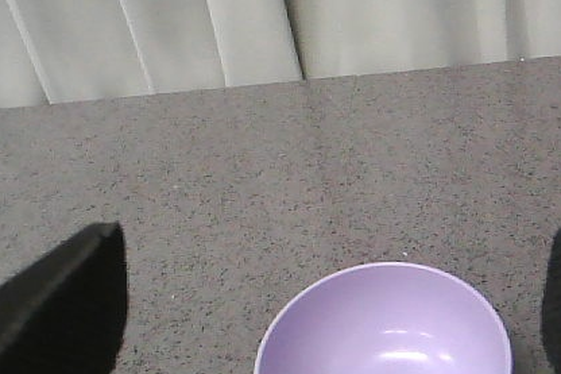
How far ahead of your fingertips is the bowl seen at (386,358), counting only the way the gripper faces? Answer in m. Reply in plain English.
Depth-wise, along the approach, the bowl seen at (386,358) lies in front of the fingers by 0.214 meters.

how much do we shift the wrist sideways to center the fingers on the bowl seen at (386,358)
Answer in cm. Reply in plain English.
The off-center distance of the bowl seen at (386,358) from the gripper centerline is 2.9 centimeters right.

